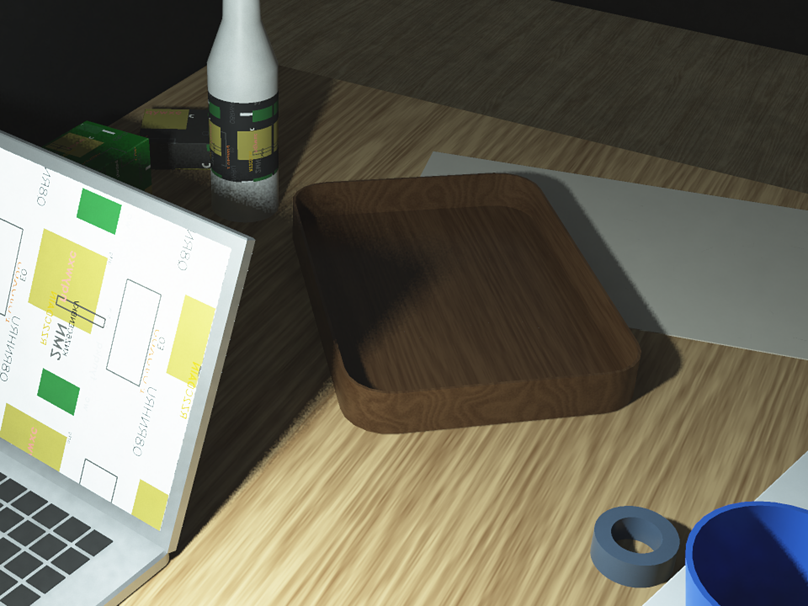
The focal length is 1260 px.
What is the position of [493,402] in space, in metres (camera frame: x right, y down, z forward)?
(0.063, 0.070, 0.887)

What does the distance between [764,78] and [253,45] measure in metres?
3.15

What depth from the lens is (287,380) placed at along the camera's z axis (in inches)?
36.61

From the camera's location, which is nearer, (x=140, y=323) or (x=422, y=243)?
(x=140, y=323)

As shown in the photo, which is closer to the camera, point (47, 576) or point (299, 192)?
point (47, 576)

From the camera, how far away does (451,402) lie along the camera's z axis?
2.884ft

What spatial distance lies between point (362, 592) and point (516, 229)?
457mm

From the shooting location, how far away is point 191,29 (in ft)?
4.50

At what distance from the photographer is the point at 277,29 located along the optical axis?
4025 millimetres

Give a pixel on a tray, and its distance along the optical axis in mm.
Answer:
(457, 304), 1020 mm

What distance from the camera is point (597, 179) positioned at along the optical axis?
48.11 inches

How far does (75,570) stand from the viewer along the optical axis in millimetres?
745

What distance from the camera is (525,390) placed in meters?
0.89

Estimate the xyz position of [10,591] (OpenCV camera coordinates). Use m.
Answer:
(-0.227, 0.166, 0.729)

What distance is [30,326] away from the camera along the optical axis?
0.81 m

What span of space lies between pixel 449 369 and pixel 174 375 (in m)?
0.26

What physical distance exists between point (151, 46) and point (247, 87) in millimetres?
306

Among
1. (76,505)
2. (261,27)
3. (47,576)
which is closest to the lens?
(47,576)
